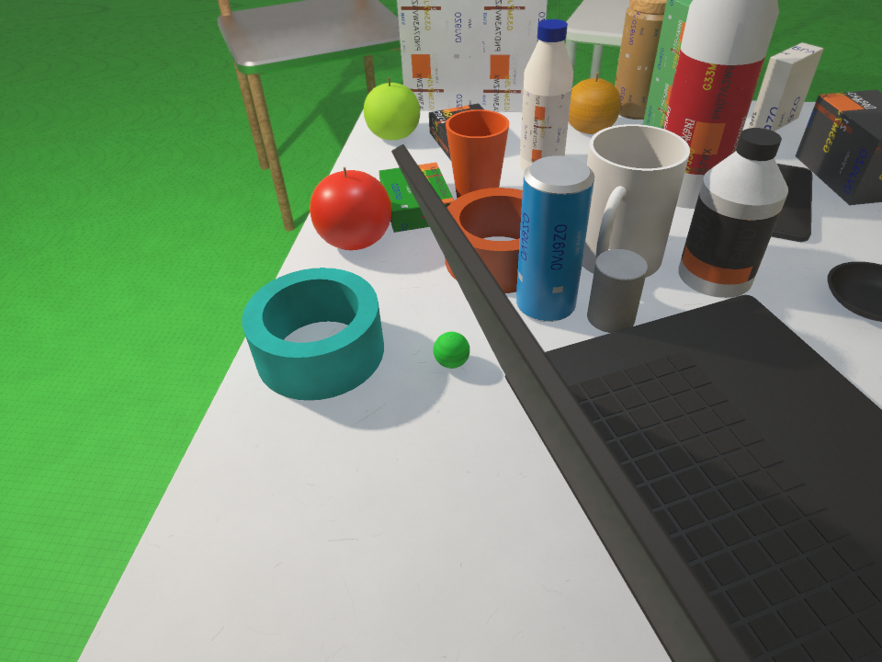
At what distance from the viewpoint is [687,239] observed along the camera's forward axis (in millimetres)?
566

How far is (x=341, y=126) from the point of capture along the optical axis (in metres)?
2.22

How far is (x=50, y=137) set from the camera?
2.24 meters

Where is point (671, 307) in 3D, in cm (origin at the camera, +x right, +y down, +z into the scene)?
(20.4, -2.1, 55.7)

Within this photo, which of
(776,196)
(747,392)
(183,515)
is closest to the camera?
(183,515)

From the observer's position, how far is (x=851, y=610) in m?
0.35

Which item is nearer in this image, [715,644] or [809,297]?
[715,644]

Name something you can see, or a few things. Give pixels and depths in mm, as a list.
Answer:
- ball (451, 349): 492 mm
- mug (634, 191): 522 mm

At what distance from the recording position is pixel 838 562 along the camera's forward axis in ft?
1.21

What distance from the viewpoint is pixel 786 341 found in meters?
0.50

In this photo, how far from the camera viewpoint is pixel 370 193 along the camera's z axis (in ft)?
1.94

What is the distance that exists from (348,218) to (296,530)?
293mm

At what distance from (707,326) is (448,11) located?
0.51 meters

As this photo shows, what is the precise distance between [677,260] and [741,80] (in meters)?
0.17

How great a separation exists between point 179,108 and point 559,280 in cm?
230.2

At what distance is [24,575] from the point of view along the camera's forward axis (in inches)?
41.06

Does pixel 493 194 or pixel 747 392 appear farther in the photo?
pixel 493 194

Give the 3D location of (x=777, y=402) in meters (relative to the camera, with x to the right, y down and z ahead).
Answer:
(0.246, 0.052, 0.460)
